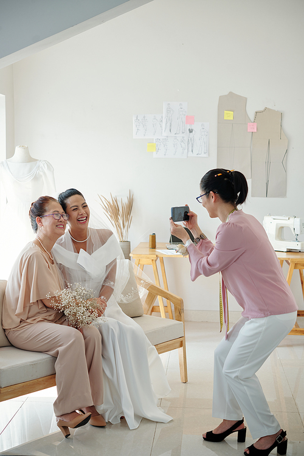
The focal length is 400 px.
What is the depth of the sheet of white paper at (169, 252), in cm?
399.6
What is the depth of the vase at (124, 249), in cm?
433.6
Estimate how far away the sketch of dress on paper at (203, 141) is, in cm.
444.9
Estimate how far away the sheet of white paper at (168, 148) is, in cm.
449.2
